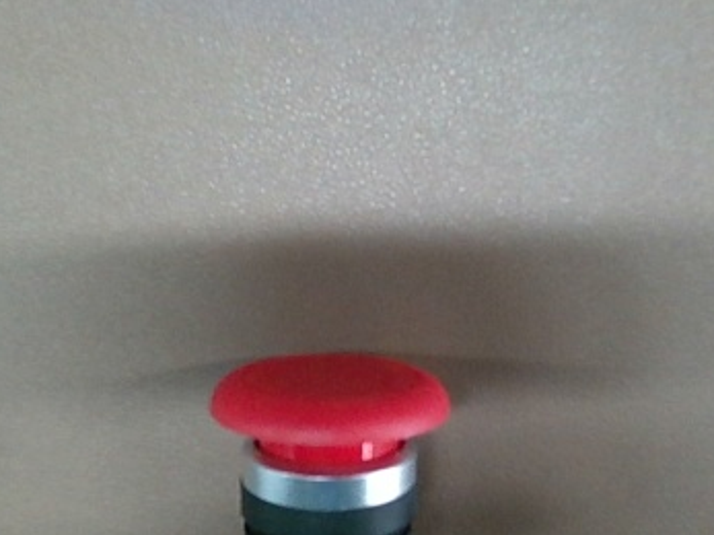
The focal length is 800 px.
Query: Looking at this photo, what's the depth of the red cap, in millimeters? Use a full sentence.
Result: The red cap has a depth from the camera of 125 mm.
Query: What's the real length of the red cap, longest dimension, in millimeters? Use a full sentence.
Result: The length of the red cap is about 39 mm.
